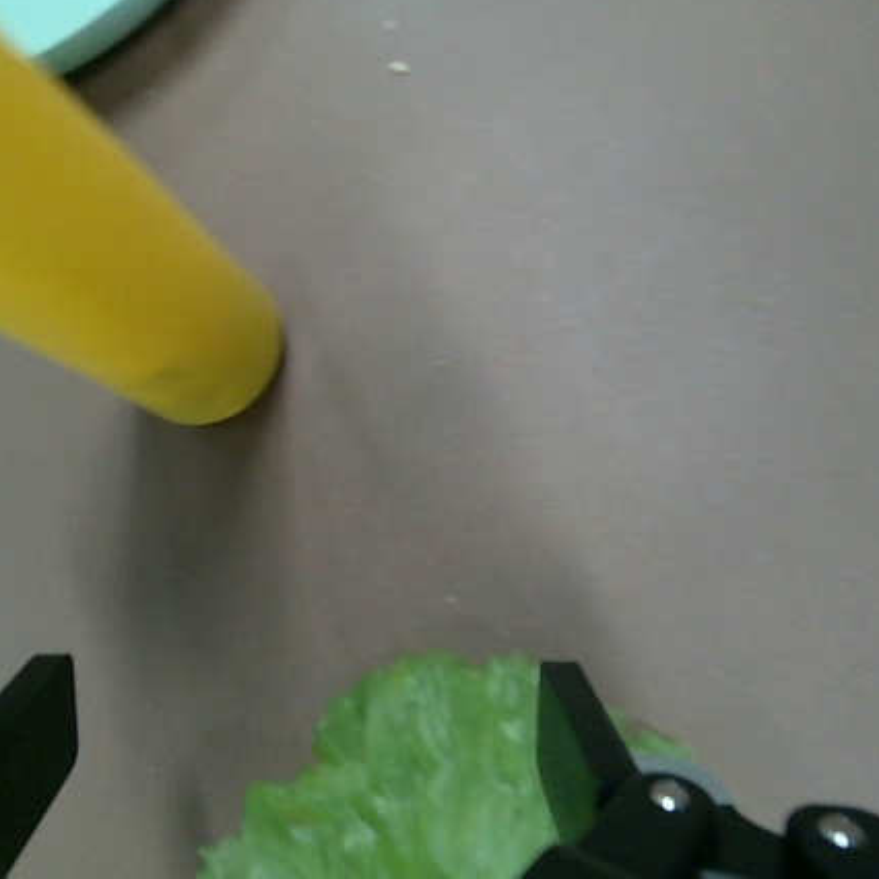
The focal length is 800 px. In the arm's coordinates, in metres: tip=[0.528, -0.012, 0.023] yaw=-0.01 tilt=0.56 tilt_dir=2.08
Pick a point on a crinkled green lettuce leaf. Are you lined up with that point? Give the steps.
Crinkled green lettuce leaf: at (417, 787)
Where the gripper would land: (355, 679)
Gap right in the image ≈ 0.015 m
Gap up in the image ≈ -0.023 m
Image right, in the arm's axes = (cos(yaw), sin(yaw)) = (cos(-0.01), sin(-0.01)) = (1.000, -0.010)
Image up, in the arm's axes = (-sin(yaw), cos(yaw)) = (0.010, 1.000)
Move = gap right × image right + gap up × image up = 0.015 × (1.000, -0.010) + (-0.023) × (0.010, 1.000) = (0.015, -0.023) m
New position = tip + move = (0.528, -0.012) + (0.015, -0.023) = (0.543, -0.035) m
Distance to move = √(0.015² + (-0.023)²) = 0.027 m
Lined up (within 0.02 m)? 0.027 ≥ 0.02, so no
